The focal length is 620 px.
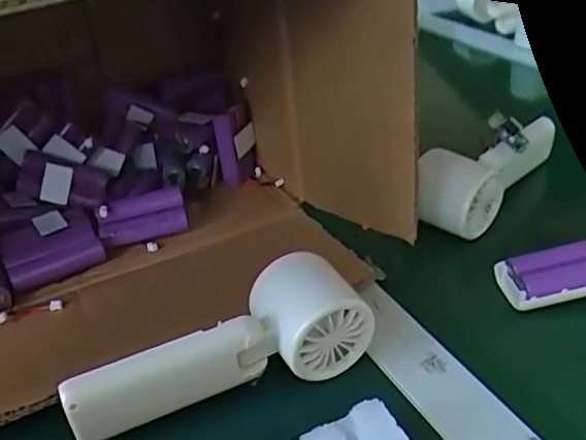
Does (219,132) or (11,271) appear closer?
(11,271)

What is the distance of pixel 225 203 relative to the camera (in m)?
0.514

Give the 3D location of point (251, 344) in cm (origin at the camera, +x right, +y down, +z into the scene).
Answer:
(-2.2, 6.6, 33.2)

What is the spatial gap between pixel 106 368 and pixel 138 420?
0.036 meters

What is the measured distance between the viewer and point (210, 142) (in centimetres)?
52.4

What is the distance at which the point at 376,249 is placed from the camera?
0.446m

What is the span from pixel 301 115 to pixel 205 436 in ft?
0.794

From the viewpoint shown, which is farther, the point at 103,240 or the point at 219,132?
the point at 219,132

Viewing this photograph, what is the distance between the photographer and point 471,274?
1.551 feet

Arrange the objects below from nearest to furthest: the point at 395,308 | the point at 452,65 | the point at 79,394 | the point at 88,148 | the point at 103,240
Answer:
the point at 79,394 < the point at 395,308 < the point at 103,240 < the point at 88,148 < the point at 452,65

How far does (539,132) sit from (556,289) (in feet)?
0.620

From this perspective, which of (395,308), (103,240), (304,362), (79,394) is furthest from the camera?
(103,240)

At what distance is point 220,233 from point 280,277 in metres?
0.133

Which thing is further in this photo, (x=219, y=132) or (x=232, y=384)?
(x=219, y=132)

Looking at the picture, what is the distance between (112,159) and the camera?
1.742 ft

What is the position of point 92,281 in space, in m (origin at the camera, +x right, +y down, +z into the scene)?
(-0.143, 0.044, 0.444)

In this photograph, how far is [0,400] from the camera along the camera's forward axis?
13.02 inches

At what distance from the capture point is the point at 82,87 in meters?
0.497

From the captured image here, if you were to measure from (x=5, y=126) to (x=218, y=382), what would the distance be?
28.7 centimetres

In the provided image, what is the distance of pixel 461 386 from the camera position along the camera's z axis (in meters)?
0.344

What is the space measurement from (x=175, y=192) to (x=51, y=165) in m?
0.103

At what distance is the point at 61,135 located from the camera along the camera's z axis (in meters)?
0.491

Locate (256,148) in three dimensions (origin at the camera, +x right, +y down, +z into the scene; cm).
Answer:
(-3.2, -6.2, 54.1)
